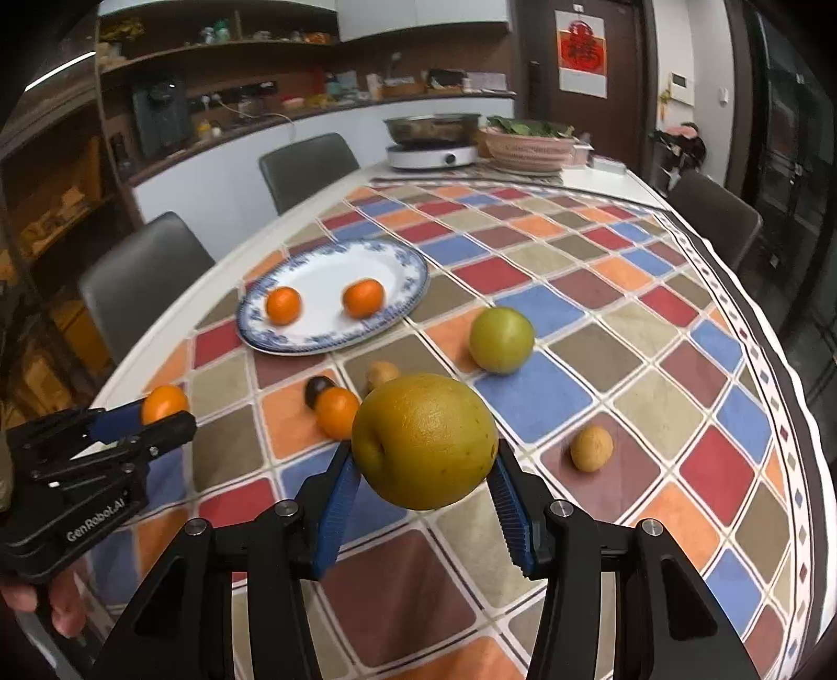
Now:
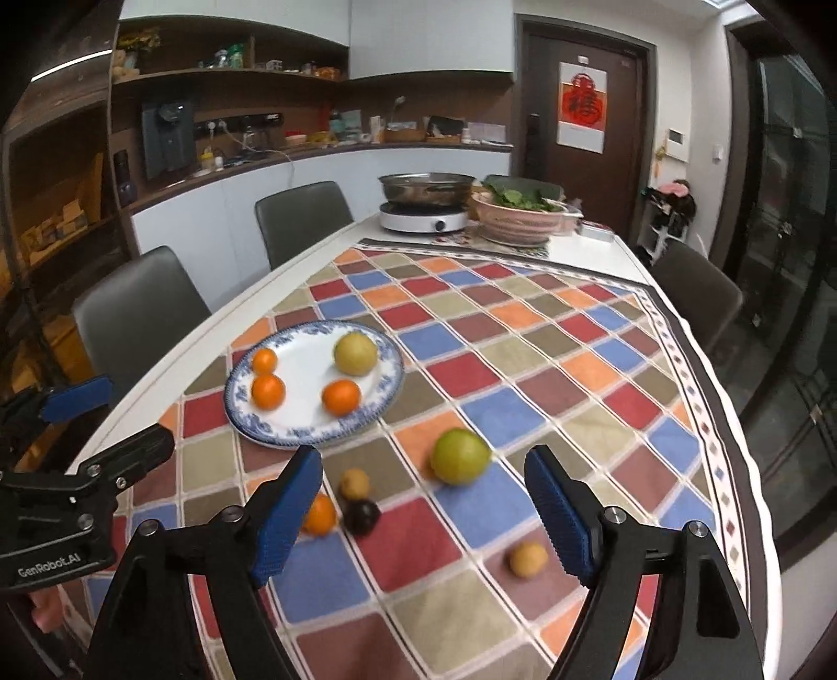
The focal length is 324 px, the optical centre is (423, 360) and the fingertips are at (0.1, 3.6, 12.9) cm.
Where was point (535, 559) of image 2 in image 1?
[602, 445]
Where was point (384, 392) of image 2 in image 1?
[410, 292]
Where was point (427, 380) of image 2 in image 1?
[454, 281]
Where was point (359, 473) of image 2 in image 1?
[387, 365]
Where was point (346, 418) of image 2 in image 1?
[370, 318]
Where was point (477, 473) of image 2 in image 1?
[523, 358]
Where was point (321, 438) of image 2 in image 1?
[343, 338]
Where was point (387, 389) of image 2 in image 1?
[413, 289]
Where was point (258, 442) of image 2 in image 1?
[274, 353]
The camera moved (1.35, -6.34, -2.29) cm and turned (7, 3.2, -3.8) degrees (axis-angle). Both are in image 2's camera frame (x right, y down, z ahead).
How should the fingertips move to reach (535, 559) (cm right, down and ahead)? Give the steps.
In image 1: (602, 445)
Lens distortion: too large to triangulate
Depth by eye ≈ 18.8 cm
Right of the camera ≈ 7.9 cm
Down from the camera ≈ 14.1 cm
From the fingertips = (right, down, depth) - fingertips = (7.9, 14.1, 18.8) - (0.1, 3.6, 12.9) = (7.8, 10.5, 5.9) cm
If I closed now, would that point be between the fingertips? no
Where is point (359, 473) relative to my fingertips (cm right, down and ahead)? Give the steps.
In image 1: (387, 365)
Lens distortion: too large to triangulate
Depth by eye ≈ 24.9 cm
Right of the camera ≈ -5.2 cm
Down from the camera ≈ 9.2 cm
From the fingertips = (right, down, depth) - fingertips = (-5.2, 9.2, 24.9) - (0.1, 3.6, 12.9) = (-5.3, 5.6, 12.0) cm
If I closed now, would that point be between the fingertips? no
